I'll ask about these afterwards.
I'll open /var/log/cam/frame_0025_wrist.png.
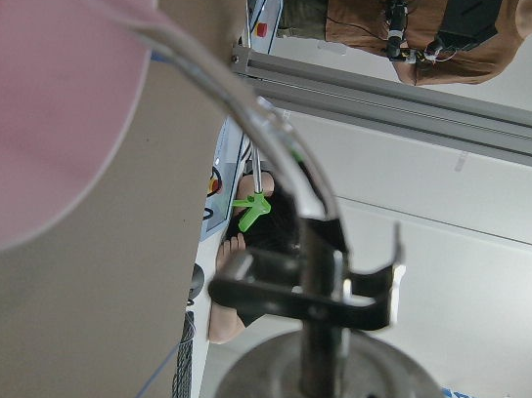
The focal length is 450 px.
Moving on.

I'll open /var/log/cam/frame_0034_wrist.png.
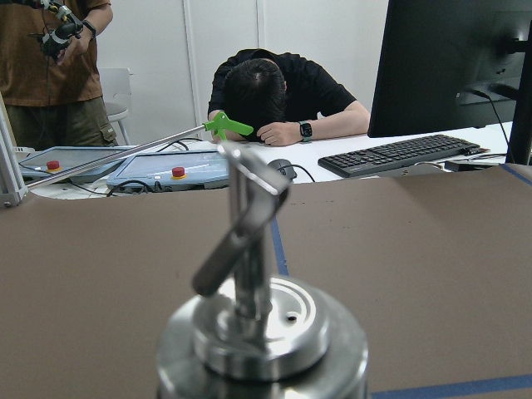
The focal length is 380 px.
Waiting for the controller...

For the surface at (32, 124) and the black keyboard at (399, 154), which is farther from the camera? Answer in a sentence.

Between the surface at (32, 124) and the black keyboard at (399, 154), the object deeper in the scene is the surface at (32, 124).

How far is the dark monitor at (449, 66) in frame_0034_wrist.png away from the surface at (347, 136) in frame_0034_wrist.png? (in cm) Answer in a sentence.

Taking depth into account, the dark monitor at (449, 66) in frame_0034_wrist.png and the surface at (347, 136) in frame_0034_wrist.png are 55.9 centimetres apart.

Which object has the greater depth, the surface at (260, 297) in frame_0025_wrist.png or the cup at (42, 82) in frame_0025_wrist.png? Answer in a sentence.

Comparing the surface at (260, 297) in frame_0025_wrist.png with the cup at (42, 82) in frame_0025_wrist.png, the object at greater depth is the surface at (260, 297) in frame_0025_wrist.png.

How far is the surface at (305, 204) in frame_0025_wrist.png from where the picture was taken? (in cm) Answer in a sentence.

The distance from the camera to the surface at (305, 204) in frame_0025_wrist.png is 20.0 centimetres.

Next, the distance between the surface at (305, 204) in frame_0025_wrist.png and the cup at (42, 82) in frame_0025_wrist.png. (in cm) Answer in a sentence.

The straight-line distance between the surface at (305, 204) in frame_0025_wrist.png and the cup at (42, 82) in frame_0025_wrist.png is 12.2 centimetres.

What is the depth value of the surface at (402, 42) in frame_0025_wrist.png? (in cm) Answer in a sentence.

The depth of the surface at (402, 42) in frame_0025_wrist.png is 133.9 centimetres.

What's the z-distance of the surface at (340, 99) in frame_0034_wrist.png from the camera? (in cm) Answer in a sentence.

The depth of the surface at (340, 99) in frame_0034_wrist.png is 132.1 centimetres.

